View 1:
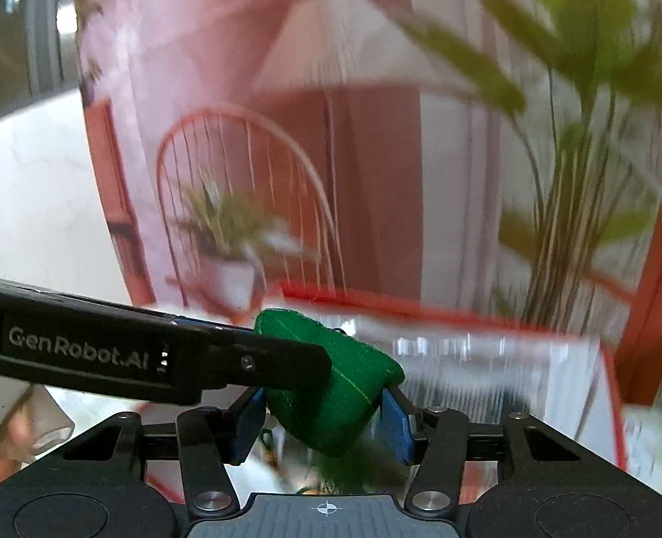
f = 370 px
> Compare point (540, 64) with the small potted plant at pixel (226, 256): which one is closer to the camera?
point (540, 64)
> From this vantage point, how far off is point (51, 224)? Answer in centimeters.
88.8
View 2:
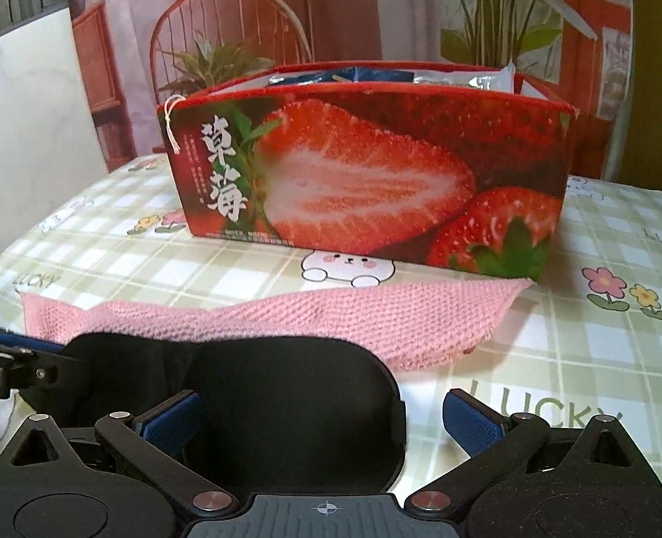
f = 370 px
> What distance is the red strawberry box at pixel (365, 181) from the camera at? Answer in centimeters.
24.6
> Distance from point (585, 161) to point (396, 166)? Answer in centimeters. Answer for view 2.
45.4
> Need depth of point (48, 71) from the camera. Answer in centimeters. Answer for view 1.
84.1
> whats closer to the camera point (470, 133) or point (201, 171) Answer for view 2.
point (470, 133)
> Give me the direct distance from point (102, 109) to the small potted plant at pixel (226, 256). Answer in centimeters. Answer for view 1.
51.3
